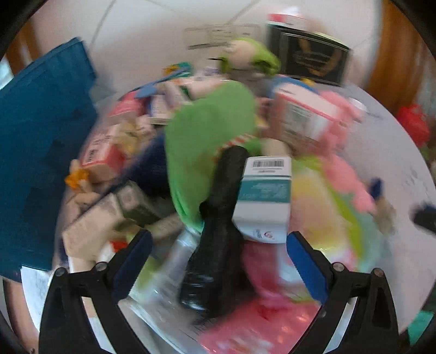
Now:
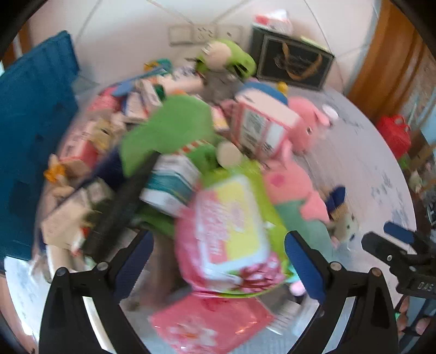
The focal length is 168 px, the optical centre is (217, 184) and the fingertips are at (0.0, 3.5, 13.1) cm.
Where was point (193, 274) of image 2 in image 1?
[265, 281]
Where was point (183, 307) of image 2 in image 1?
[239, 319]
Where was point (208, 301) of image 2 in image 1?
[266, 310]
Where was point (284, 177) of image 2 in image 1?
[333, 171]
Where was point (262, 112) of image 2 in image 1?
[304, 104]
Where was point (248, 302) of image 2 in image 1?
[307, 308]
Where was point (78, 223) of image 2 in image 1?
[107, 233]
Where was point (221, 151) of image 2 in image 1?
[269, 146]
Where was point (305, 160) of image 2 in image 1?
[343, 154]
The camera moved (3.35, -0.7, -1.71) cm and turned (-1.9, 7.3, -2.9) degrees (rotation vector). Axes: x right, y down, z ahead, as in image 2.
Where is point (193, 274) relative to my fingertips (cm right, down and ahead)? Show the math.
Same point in image 1: (265, 281)
Lens distortion: too large to triangulate
Depth by eye ≈ 14.4 cm
Right of the camera ≈ -2.4 cm
Down from the camera ≈ 8.7 cm
Offset = (right, down, depth) − fingertips = (-2.4, 8.7, 14.4) − (0.0, 3.5, 13.1) = (-2.4, 5.2, 1.3) cm
Between the fingers? no
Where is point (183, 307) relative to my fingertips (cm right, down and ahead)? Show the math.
Same point in image 1: (239, 319)
Lens distortion: too large to triangulate
Depth by eye ≈ 14.0 cm
Right of the camera ≈ -3.6 cm
Down from the camera ≈ 13.1 cm
Offset = (right, down, depth) − fingertips = (-3.6, 13.1, 14.0) − (0.0, 3.5, 13.1) = (-3.6, 9.6, 0.9) cm
Between the fingers? no
